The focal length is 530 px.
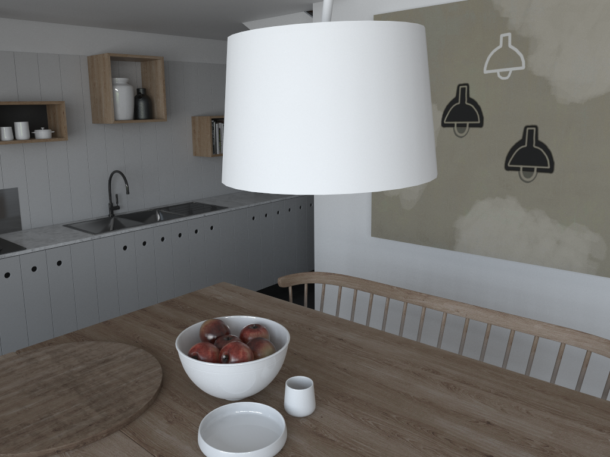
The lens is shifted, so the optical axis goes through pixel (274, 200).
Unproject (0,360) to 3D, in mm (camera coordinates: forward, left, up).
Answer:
(1661, 864, -507)

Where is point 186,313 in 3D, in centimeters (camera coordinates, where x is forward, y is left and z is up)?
(207, 34, -44)

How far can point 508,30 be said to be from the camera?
7.75 ft

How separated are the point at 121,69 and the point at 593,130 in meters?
3.19

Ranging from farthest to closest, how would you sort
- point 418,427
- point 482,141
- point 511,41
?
1. point 482,141
2. point 511,41
3. point 418,427

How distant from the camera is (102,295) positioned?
3.48 m

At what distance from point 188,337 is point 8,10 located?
262cm

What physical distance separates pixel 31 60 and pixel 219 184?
1.92 meters

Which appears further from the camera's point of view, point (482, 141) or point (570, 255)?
point (482, 141)

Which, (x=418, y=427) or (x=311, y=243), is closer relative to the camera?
(x=418, y=427)

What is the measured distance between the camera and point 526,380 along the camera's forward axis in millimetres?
1510

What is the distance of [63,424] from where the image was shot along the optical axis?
4.31 ft

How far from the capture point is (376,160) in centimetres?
91

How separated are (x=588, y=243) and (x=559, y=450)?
1326mm

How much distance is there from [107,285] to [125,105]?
50.7 inches

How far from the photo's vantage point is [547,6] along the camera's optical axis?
224 cm

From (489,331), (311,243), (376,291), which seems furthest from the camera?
(311,243)

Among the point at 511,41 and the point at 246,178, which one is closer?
the point at 246,178

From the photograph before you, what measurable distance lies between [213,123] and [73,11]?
4.96ft

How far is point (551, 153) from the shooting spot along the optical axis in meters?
2.31

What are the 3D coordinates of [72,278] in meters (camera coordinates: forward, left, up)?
(3.31, 1.27, -0.49)

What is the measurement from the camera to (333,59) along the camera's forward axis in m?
0.88

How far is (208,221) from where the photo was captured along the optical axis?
13.4 feet
